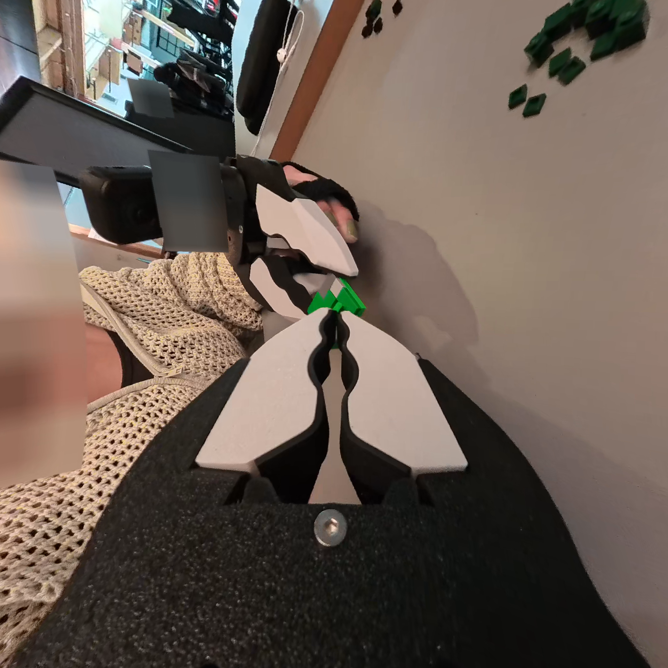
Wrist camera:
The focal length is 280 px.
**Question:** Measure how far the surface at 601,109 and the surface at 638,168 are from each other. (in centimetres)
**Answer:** Roughly 3.6 centimetres.

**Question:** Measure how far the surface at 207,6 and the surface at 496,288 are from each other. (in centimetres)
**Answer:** Roughly 525.2 centimetres.

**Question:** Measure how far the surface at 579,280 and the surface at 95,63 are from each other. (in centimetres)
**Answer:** Roughly 761.3 centimetres.

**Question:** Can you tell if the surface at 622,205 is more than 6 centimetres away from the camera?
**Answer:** Yes

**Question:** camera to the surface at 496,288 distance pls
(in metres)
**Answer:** Estimated at 0.149 metres.

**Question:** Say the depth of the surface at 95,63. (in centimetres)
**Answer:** Close to 469.0 centimetres.

